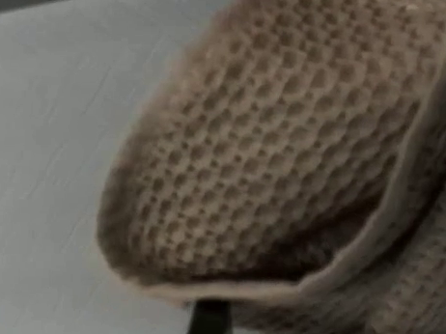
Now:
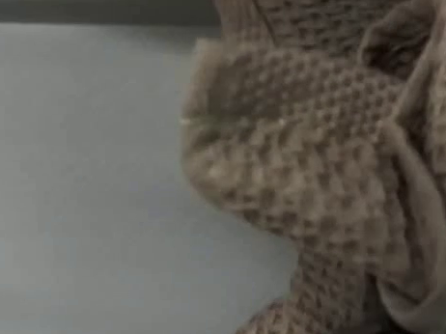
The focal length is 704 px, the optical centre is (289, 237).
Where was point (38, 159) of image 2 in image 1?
hidden
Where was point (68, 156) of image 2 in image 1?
hidden
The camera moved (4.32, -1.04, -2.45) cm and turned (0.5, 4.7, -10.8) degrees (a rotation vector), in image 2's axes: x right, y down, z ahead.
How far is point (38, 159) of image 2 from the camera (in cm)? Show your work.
In image 1: hidden, so can't triangulate
Depth by eye ≈ 23.8 cm
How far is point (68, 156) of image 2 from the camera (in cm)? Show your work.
In image 1: hidden, so can't triangulate
Depth by eye ≈ 23.8 cm
